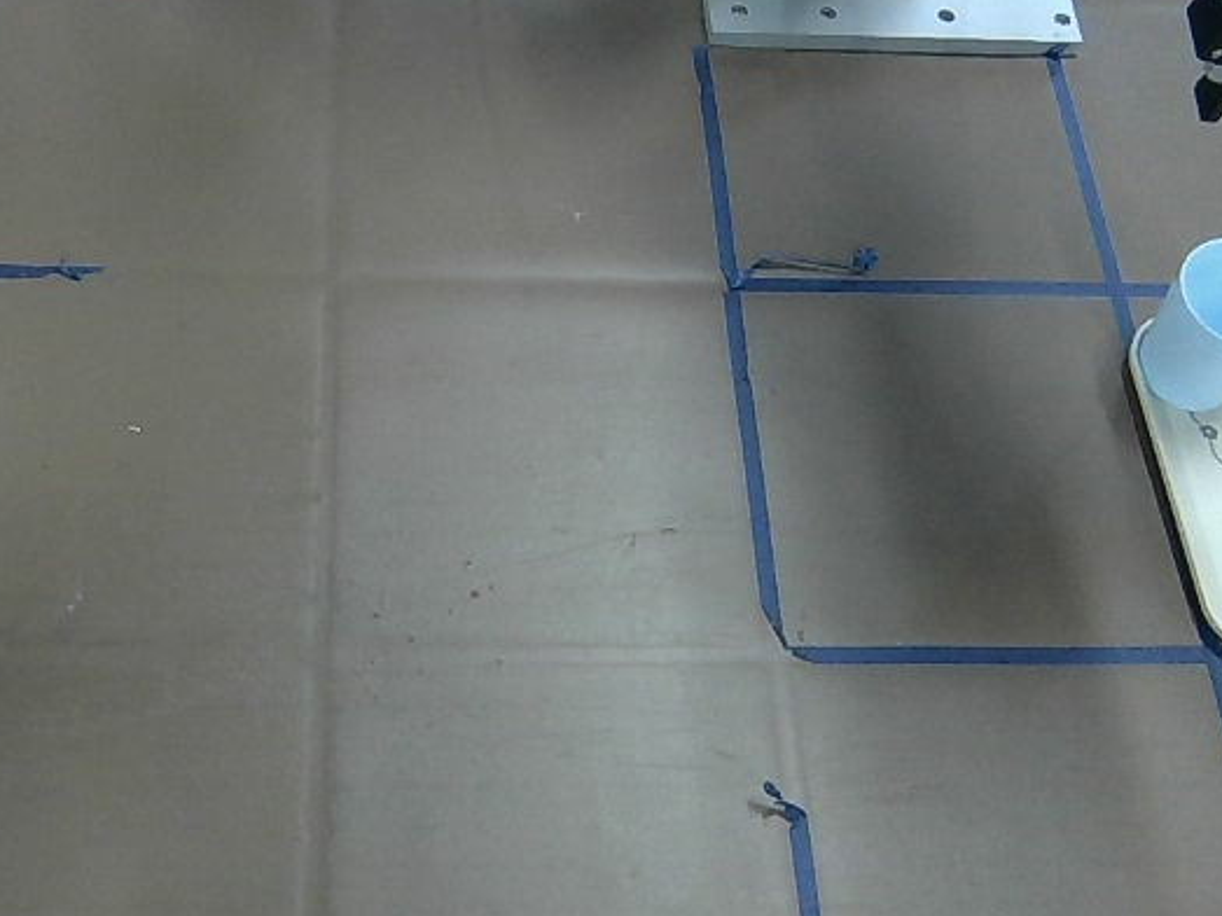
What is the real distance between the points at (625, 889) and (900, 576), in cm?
23.6
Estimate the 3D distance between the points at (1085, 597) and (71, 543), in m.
0.555
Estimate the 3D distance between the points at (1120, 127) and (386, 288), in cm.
49.3
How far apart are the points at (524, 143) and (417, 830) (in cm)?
44.3
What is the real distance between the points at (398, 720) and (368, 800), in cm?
4.4
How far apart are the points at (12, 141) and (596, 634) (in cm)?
47.7
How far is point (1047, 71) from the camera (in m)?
1.085
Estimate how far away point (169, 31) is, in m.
1.055
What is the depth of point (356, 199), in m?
0.998
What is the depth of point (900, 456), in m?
0.930
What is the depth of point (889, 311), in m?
0.981
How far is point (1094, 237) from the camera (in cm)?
101.7
